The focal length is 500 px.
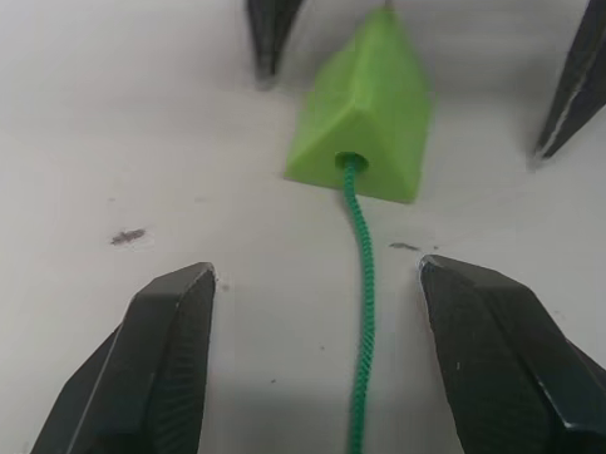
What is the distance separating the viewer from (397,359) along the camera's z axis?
95 mm

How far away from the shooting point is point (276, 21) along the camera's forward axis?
0.385ft

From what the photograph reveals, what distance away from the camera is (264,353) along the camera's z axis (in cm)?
9.6

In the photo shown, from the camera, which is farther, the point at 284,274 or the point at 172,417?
the point at 284,274

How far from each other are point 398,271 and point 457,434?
3.4 centimetres

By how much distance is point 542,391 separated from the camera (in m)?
0.062

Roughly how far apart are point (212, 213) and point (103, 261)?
27mm

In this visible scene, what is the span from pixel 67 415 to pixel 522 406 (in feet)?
0.189

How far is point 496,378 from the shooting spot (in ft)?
0.224

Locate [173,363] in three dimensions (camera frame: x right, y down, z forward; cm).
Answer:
(-1.8, 1.9, 6.7)

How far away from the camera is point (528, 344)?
0.219 ft

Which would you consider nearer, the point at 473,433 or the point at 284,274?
the point at 473,433

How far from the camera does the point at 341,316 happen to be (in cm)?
10.0

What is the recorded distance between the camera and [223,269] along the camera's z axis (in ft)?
0.348

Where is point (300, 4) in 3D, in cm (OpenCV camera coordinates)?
(-0.1, -5.4, 11.9)

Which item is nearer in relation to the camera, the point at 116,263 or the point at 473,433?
the point at 473,433

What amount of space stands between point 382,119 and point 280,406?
0.194 ft

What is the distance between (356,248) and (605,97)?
0.062 m

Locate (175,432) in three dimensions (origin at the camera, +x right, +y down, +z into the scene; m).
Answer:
(-0.017, 0.028, 0.065)

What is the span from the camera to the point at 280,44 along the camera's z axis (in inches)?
4.72
